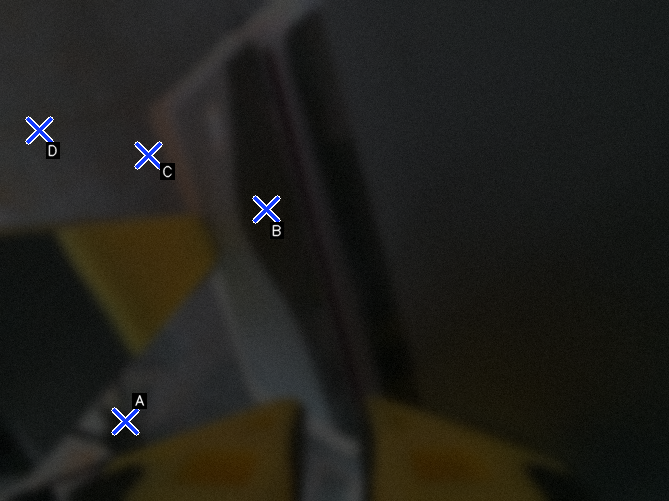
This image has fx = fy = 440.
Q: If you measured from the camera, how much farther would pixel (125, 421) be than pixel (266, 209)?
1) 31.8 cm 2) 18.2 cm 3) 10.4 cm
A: 1) 31.8 cm
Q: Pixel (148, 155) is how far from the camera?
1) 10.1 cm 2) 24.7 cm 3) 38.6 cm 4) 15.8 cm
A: 4) 15.8 cm
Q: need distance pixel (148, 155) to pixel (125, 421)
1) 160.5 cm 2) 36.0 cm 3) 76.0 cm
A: 2) 36.0 cm
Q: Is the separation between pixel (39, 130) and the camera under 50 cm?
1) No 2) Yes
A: 2) Yes
